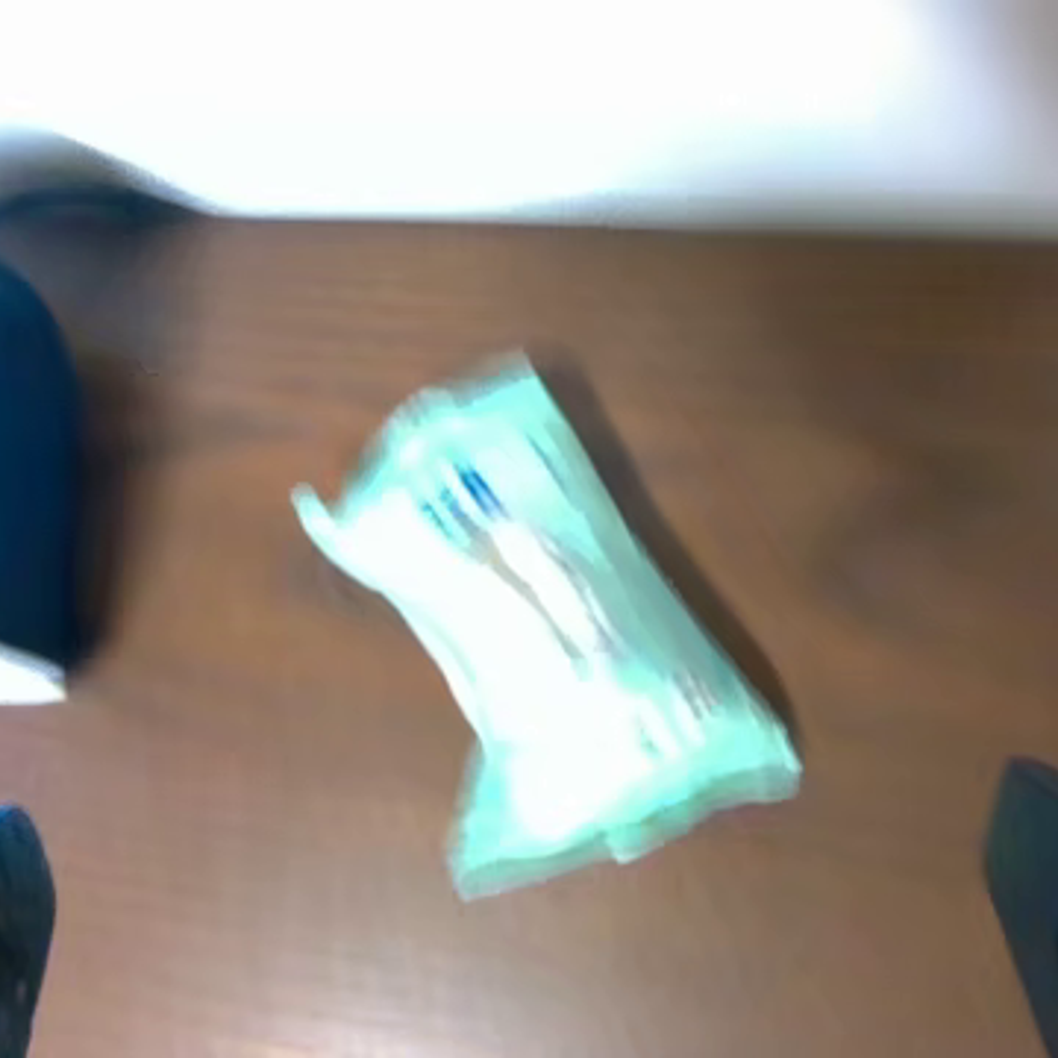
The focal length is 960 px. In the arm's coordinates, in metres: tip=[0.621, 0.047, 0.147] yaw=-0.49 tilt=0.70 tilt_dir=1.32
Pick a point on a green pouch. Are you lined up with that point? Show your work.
Green pouch: at (633, 739)
Spot straight below the gripper: (604, 811)
Error right in the image ≈ 0.008 m
Error up in the image ≈ 0.017 m
Image right, in the arm's axes = (cos(yaw), sin(yaw)) = (cos(-0.49), sin(-0.49)) = (0.882, -0.471)
Image up, in the arm's axes = (-sin(yaw), cos(yaw)) = (0.471, 0.882)
Move = error right × image right + error up × image up = 0.008 × (0.882, -0.471) + 0.017 × (0.471, 0.882) = (0.015, 0.011) m
New position = tip + move = (0.621, 0.047) + (0.015, 0.011) = (0.636, 0.058) m
Distance to move = √(0.015² + 0.011²) = 0.019 m
Lined up (within 0.02 m)? 0.019 < 0.02, so yes
